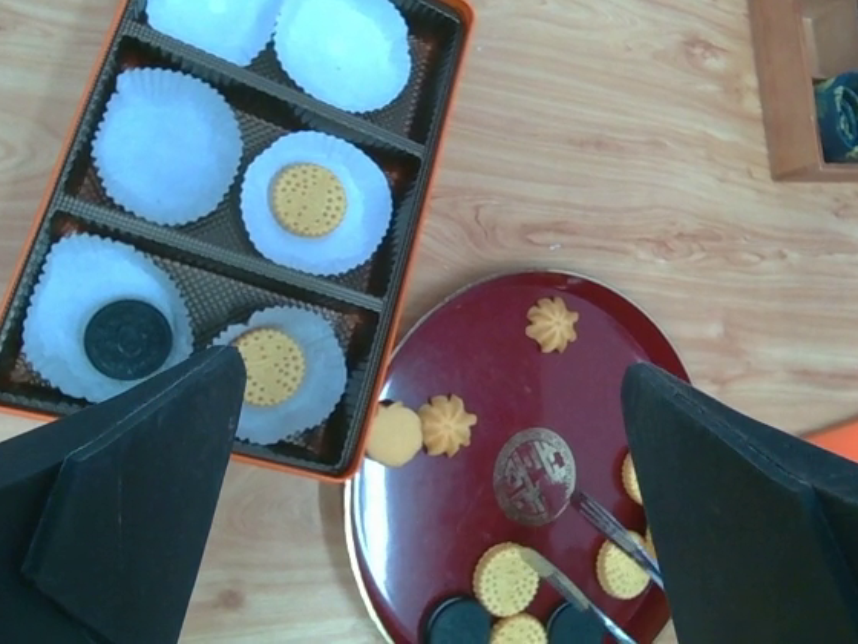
In the left-right direction, the tray near x=232, y=282 is displaced from the claw by 0.124 m left.
The golden cookie near x=308, y=198 sits 0.293 m from the gripper's fingertips.
The depth of the dark red plate near x=431, y=509 is 0.446 m.
